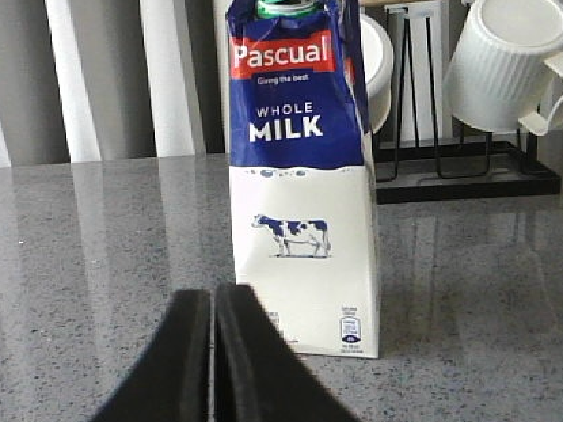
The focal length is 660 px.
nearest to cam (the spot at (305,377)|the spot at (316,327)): The spot at (305,377)
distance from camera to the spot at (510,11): 54.3 cm
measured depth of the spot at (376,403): 33.4 cm
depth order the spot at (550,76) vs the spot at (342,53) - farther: The spot at (550,76)
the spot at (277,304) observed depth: 35.9 cm
